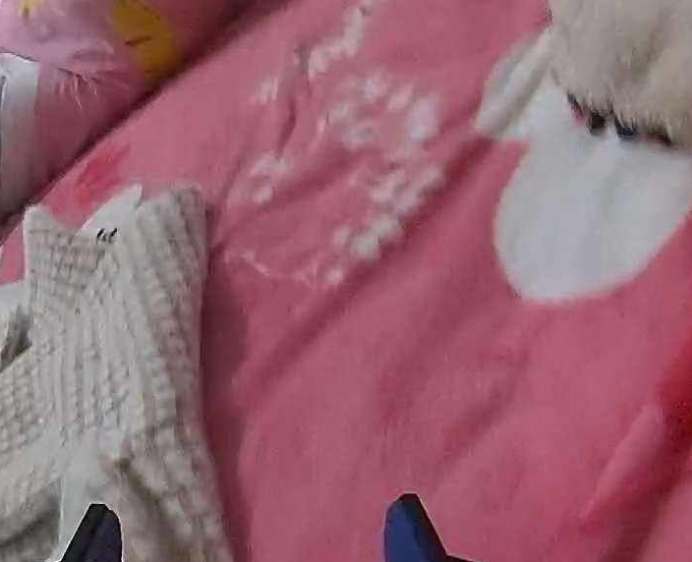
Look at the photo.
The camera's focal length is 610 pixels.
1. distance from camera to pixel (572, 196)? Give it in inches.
Looks like 9.0 inches.
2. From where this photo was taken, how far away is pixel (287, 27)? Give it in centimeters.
Roughly 59.2 centimeters.
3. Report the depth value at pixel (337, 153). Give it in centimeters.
I'd say 35.0 centimeters.
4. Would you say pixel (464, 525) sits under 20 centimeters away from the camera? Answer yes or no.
Yes
